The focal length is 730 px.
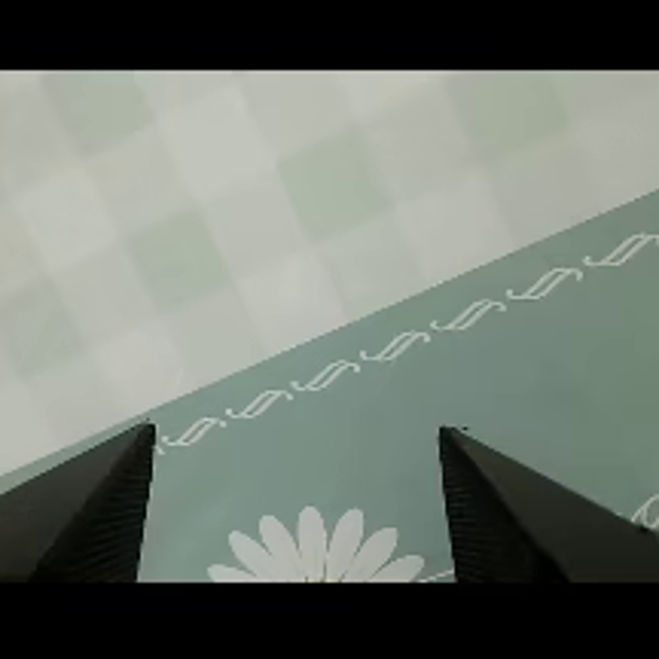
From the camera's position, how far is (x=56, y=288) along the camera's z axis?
1.114 feet

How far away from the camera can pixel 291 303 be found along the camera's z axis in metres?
0.33

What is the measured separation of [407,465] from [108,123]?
206 millimetres

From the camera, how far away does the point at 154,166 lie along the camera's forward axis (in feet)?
1.06

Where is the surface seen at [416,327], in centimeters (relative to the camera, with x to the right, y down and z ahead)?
(3.9, -0.1, 33.1)

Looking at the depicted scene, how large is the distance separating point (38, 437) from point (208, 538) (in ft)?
0.32

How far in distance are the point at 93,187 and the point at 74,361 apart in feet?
0.27

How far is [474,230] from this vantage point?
0.32m

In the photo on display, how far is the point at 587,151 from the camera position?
309 mm

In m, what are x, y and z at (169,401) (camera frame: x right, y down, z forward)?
(-0.077, 0.034, 0.348)

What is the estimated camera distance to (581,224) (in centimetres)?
31.6

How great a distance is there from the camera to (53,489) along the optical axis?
94mm

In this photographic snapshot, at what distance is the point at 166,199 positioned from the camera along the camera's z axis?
1.070 ft

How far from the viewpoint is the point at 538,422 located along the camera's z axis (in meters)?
0.34

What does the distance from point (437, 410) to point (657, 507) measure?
0.11 m

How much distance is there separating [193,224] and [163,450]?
0.364ft

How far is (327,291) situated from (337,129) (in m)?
0.07

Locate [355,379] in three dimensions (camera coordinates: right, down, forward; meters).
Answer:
(0.012, 0.023, 0.338)
